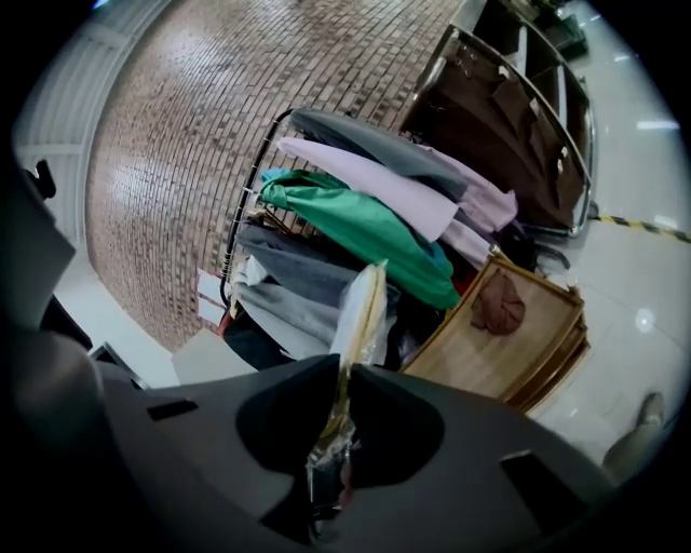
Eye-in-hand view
Question: What is the distance between the camera and the spot at pixel (230,185) (centimetres)? Digits only.
Answer: 75.6

Question: How much distance separates the camera from the spot at pixel (294,296) (centimetres)? Digits only.
Answer: 60.2

Question: In terms of distance to the camera, which is greater: the spot at pixel (381,190) or the spot at pixel (401,352)?
Answer: spot at pixel (401,352)

Question: Need the farther of the spot at pixel (420,134) and the spot at pixel (378,142) from the camera.
Answer: spot at pixel (420,134)

Question: Tell me how far into the scene the spot at pixel (311,145) sits, measured from the camera. I need it in centimetres. Digits only.
Answer: 34.9

